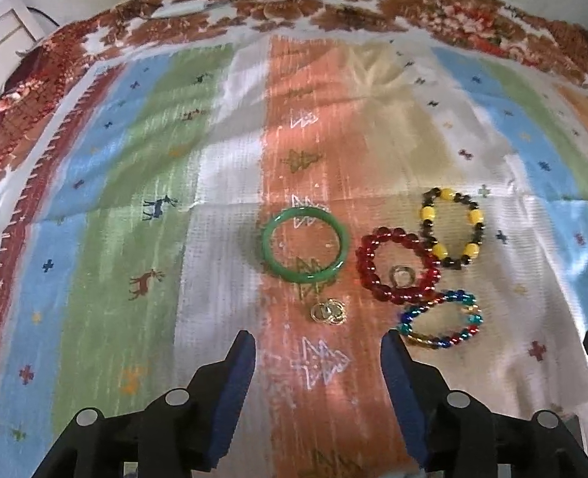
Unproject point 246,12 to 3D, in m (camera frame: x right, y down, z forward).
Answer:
(-0.117, -0.519, 0.588)

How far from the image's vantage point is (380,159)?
320 millimetres

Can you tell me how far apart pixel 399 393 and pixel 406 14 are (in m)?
0.808

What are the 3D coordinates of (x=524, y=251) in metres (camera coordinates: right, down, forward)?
(0.227, 0.008, 0.255)

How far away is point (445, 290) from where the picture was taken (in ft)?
0.784

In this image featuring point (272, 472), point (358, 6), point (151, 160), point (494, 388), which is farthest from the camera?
point (358, 6)

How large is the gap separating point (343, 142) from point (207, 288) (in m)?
0.212

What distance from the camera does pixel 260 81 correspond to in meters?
0.413

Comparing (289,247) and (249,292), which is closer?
(249,292)

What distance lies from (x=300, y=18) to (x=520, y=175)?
54.9 centimetres

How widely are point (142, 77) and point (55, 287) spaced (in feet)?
1.268

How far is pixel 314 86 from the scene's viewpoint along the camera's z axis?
1.327 ft

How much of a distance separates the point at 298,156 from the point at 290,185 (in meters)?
0.042

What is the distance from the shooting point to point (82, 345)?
8.41 inches

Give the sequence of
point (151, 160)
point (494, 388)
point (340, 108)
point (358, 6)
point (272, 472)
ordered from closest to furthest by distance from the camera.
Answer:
point (272, 472) → point (494, 388) → point (151, 160) → point (340, 108) → point (358, 6)

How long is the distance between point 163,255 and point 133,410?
0.132m

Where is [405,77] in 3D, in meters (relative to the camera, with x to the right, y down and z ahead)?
(0.166, -0.253, 0.425)

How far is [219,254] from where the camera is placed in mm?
261

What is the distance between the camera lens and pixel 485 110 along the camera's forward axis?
383 millimetres

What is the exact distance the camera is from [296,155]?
327 mm

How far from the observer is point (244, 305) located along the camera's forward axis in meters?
0.235

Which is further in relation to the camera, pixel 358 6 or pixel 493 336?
pixel 358 6

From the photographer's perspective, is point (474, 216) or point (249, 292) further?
point (474, 216)
